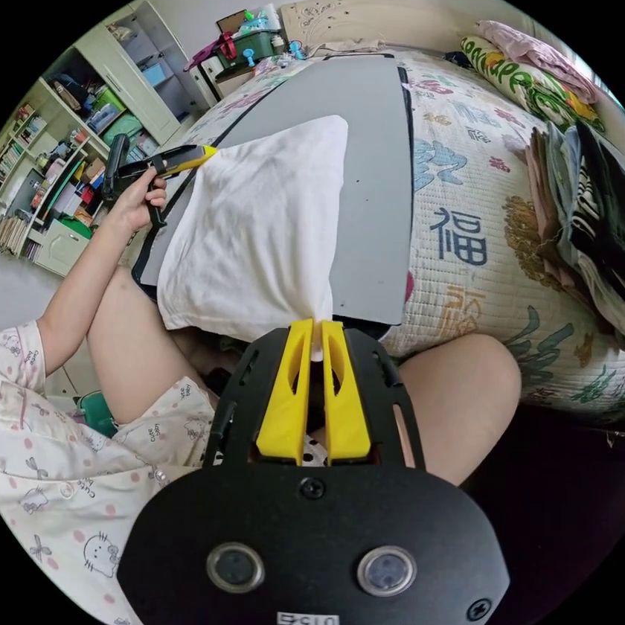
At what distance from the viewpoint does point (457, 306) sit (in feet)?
0.828

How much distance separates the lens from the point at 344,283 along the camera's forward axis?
271 mm

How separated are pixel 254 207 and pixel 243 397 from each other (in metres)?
0.294

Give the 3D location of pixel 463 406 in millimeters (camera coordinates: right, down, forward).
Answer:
(182, 109, 194)

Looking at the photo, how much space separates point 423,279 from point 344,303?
0.120 metres

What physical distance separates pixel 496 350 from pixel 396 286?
173 mm

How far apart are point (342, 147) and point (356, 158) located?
3.5 centimetres

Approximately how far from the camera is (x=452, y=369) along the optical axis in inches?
9.08

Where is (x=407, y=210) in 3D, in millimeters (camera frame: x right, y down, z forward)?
(144, -158, 281)

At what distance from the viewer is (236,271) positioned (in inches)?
11.30

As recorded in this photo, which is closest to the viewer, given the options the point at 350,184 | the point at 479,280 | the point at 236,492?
the point at 236,492

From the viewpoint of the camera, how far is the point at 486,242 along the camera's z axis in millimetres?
252

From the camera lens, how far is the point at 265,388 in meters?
0.076

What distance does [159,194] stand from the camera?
33.3 centimetres

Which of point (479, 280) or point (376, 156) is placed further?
point (376, 156)

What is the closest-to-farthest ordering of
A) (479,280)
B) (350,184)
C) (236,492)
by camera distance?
(236,492) < (479,280) < (350,184)

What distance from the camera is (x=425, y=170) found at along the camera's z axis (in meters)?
0.314

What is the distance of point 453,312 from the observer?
0.839ft

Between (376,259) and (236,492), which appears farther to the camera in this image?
(376,259)

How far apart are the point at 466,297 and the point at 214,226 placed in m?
0.407

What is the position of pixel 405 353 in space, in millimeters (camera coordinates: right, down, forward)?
(150, 65, 311)

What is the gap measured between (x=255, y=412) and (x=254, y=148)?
48.3 centimetres
